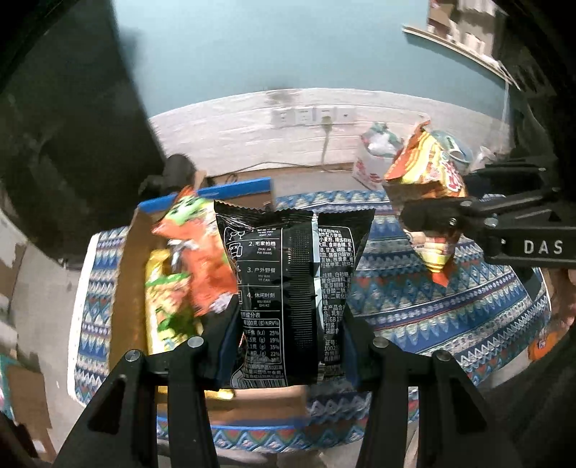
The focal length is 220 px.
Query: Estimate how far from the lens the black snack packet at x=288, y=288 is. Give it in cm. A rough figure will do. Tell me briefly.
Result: Approximately 10 centimetres.
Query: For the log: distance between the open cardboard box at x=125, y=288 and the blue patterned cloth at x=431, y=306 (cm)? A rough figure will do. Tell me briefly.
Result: Looks like 47 centimetres.
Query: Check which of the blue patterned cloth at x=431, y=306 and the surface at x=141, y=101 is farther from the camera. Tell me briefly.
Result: The surface at x=141, y=101, I'd say.
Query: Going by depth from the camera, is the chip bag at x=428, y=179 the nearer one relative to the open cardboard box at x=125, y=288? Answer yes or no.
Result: Yes
